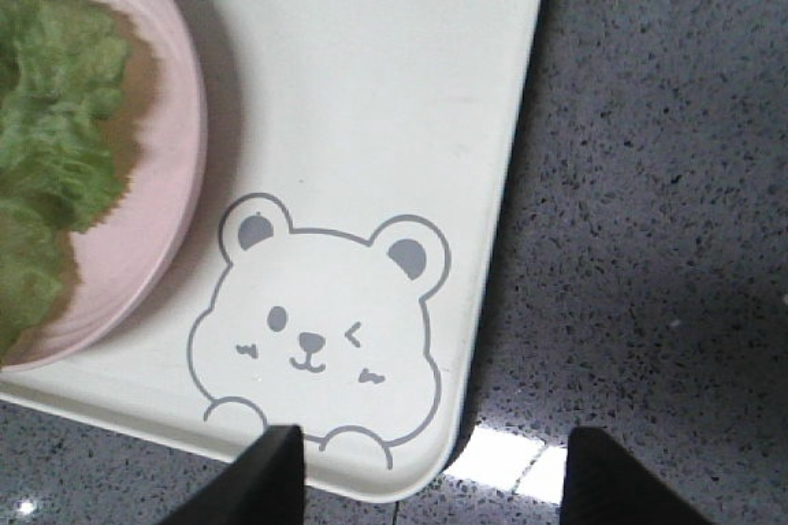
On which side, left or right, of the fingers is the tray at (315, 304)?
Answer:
left
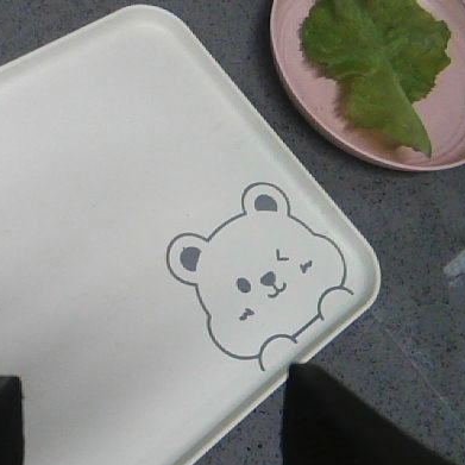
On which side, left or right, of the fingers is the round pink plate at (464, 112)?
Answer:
right
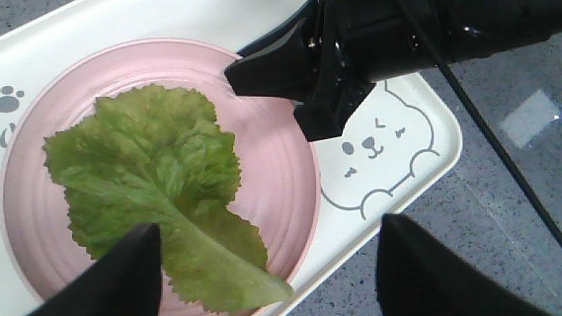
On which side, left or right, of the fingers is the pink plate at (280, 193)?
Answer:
right
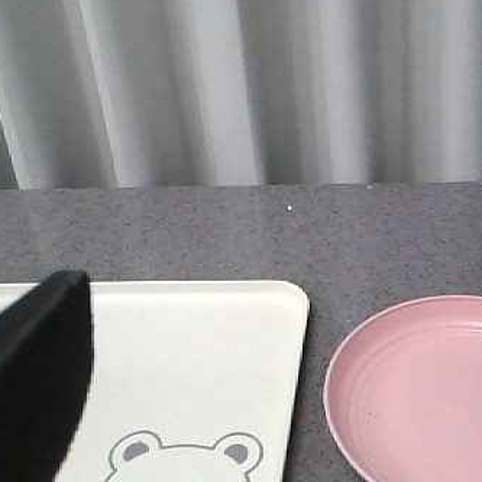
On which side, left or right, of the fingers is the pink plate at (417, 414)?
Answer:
right
